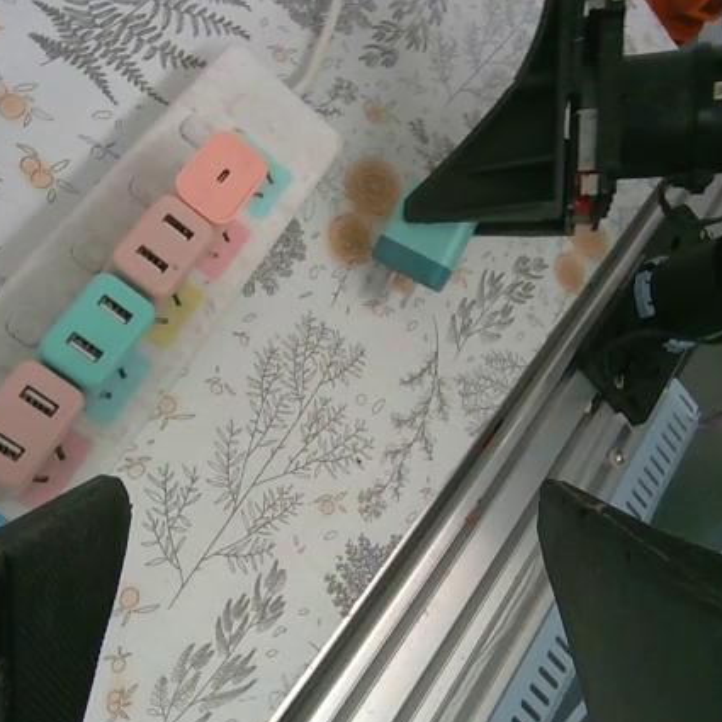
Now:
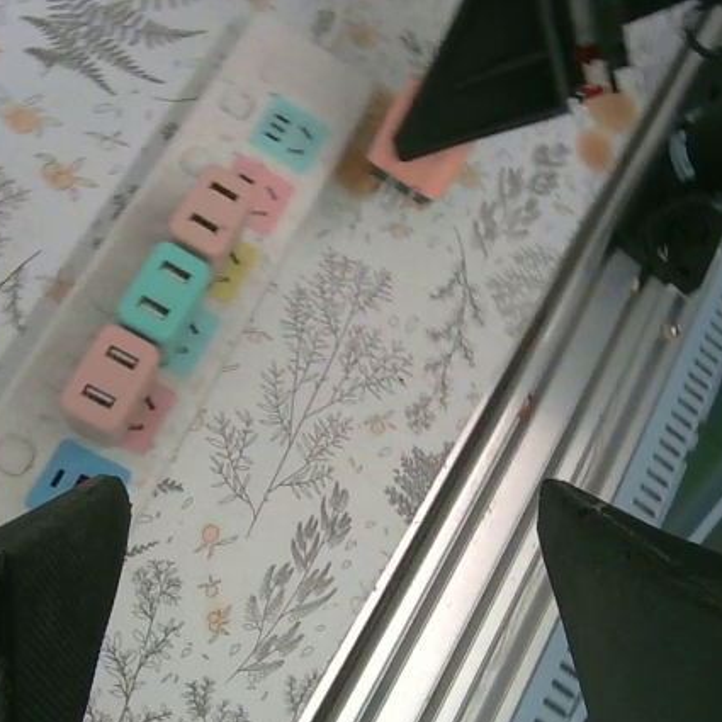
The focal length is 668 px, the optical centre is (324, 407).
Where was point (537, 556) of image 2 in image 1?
[465, 669]
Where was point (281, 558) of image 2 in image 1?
[202, 636]
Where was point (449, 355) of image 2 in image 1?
[409, 445]
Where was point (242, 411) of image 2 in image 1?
[189, 467]
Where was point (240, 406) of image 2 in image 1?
[188, 461]
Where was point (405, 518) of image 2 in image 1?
[340, 610]
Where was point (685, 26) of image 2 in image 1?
[656, 179]
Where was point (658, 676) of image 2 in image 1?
on the gripper
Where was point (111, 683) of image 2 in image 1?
out of view
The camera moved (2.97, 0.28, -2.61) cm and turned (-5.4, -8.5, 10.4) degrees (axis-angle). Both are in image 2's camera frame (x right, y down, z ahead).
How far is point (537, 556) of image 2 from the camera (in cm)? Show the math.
Same point in image 1: (465, 669)
Lens distortion: small
Without the rotation = (465, 669) rotated by (5.4, 8.5, -10.4) degrees = (607, 571)
Shift in x = 607 − 537 = 70 px
Pixels from centre = 607 − 324 = 283 px
Depth = (focal length × move right − pixels from centre × move ahead) / shift = (668 × 2.97 − 283 × (-2.61)) / 70 = (1983.96 − (-738.63)) / 70 = 2722.59 / 70 = 38.9 cm
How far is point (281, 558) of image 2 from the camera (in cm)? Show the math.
Same point in image 1: (202, 636)
Lens distortion: small
Without the rotation = (202, 636) rotated by (5.4, 8.5, -10.4) degrees = (340, 574)
Shift in x = 340 − 281 = 59 px
Pixels from centre = 340 − 324 = 16 px
Depth = (focal length × move right − pixels from centre × move ahead) / shift = (668 × 2.97 − 16 × (-2.61)) / 59 = (1983.96 − (-41.76)) / 59 = 2025.72 / 59 = 34.3 cm
